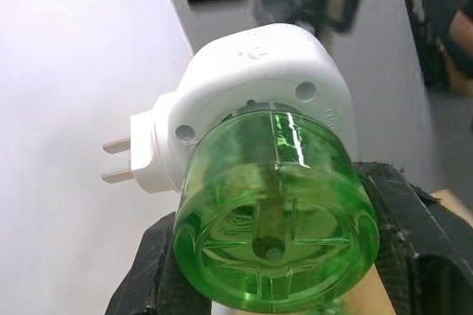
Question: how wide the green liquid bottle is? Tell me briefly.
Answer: My estimate is 3.8 cm.

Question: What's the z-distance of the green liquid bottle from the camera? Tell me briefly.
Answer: The camera is 7.2 cm from the green liquid bottle.

